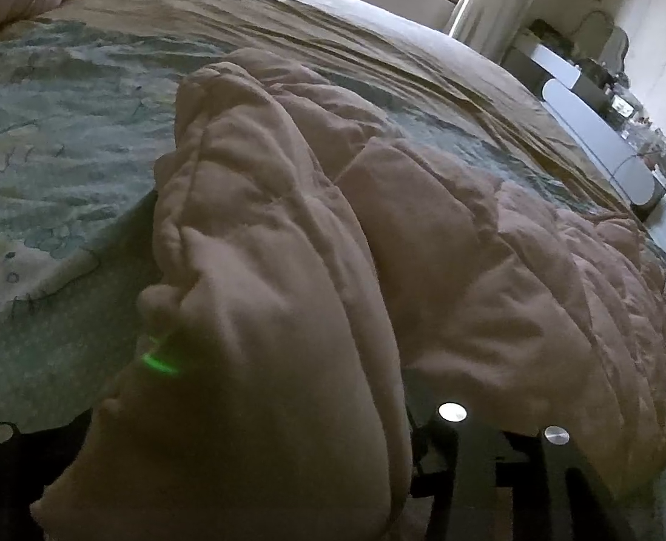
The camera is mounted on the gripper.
Q1. The surface at 376,92 vs the surface at 264,406: how much deeper into the scene is the first? Reply in plain English.
A1. About 17.6 inches.

Q2. How long would a straight line from the surface at 517,324 to the surface at 376,92 be? Reply in plain English.
A2. Roughly 18.9 inches.

Q3. Check whether the surface at 150,187 lies at a greater depth than the surface at 433,355.
A3. Yes

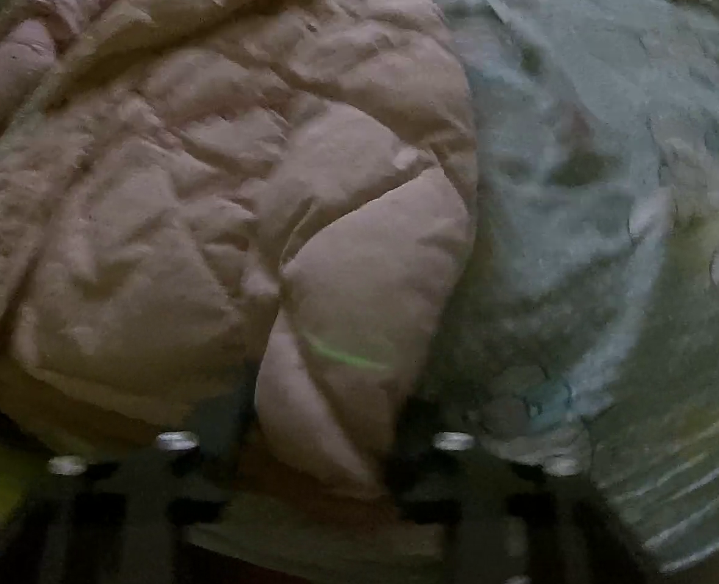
Q4. The surface at 575,132 vs the surface at 431,267: how much deeper into the scene is the first? Reply in plain English.
A4. About 2.1 inches.

Q5. How long would a straight line from the surface at 571,18 to the surface at 431,267 be? Reply in plain English.
A5. Roughly 11.1 inches.

Q6. Check whether the surface at 75,152 lies at a greater depth than the surface at 430,484.
A6. Yes

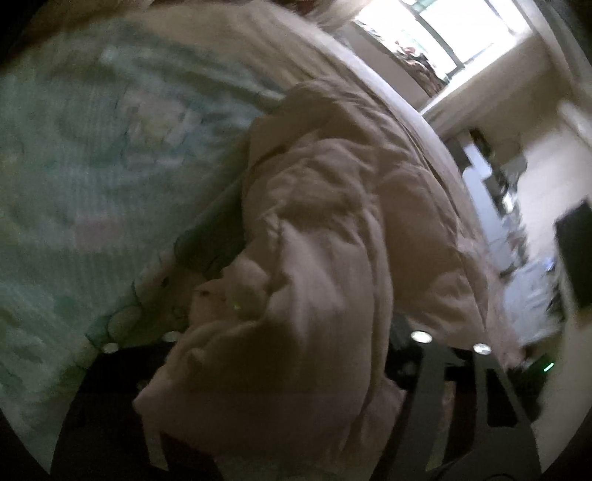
Q7. The surface at 215,69 vs the surface at 338,381: how much deeper into the scene is the first? Reply in plain English.
A7. About 6.1 inches.

Q8. How long would a straight line from the surface at 394,73 to the surface at 486,212 be? Reply in plain English.
A8. Roughly 66.3 inches.

Q9. Check whether the surface at 217,123 lies at a greater depth than the surface at 394,73.
A9. No

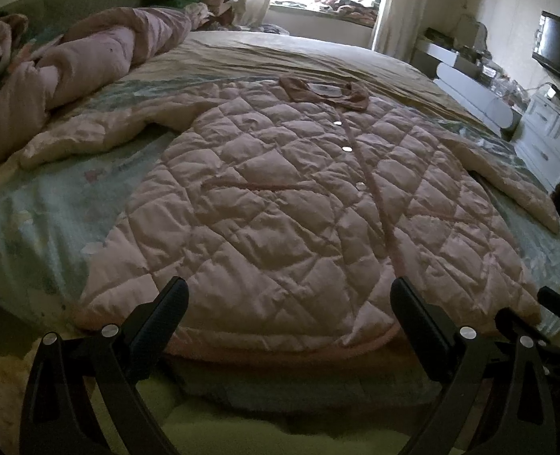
Q10. The surface at 477,110 vs the surface at 252,208: how much deeper into the scene is the first? Reply in plain English.
A10. About 39.9 inches.

Q11. How long would a straight line from the surface at 327,203 to the surface at 344,30 be? Reply in plain English.
A11. Roughly 114.2 inches.

Q12. Check whether the surface at 327,203 lies at a greater depth than the surface at 373,10.
A12. No

